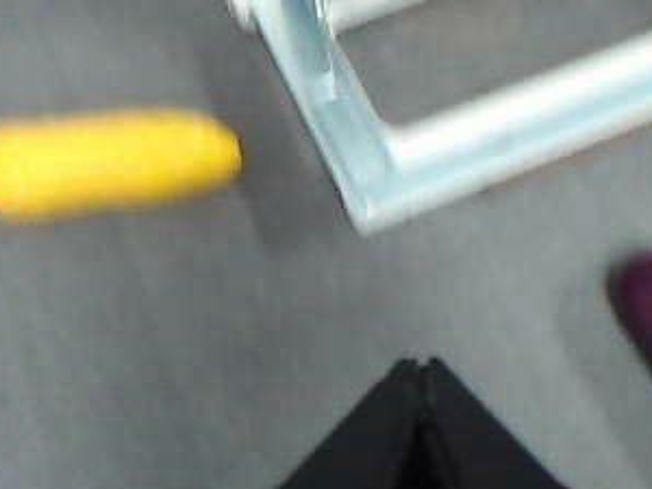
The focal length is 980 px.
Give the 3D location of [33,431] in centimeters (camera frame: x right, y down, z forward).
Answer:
(-13.8, 8.9, 49.4)

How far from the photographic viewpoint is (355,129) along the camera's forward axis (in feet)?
1.611

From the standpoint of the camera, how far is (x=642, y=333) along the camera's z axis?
460 mm

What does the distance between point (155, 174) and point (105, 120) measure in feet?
0.133

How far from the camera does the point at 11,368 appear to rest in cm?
50.8

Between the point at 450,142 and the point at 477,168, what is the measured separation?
0.82 inches

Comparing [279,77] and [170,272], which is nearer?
[170,272]

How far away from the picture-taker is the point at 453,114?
1.791 feet

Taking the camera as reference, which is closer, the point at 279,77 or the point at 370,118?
the point at 370,118

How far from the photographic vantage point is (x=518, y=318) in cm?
49.0

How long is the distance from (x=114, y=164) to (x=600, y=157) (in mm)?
256

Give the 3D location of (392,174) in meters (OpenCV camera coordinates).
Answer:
(0.032, -0.034, 0.476)

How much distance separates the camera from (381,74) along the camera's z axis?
1.844 feet

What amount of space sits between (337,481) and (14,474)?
0.424 m

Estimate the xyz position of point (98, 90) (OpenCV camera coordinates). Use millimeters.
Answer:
(-129, -88, 574)

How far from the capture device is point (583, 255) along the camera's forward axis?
1.644ft

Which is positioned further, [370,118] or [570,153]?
[570,153]

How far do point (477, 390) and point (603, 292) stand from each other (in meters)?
0.082

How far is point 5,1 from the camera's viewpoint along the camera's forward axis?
606 mm

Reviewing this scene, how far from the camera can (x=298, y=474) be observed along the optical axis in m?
0.100

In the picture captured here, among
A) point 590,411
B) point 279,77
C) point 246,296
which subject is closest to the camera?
point 590,411

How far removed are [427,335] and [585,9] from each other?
8.85 inches

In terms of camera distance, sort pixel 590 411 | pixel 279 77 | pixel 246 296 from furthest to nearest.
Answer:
1. pixel 279 77
2. pixel 246 296
3. pixel 590 411
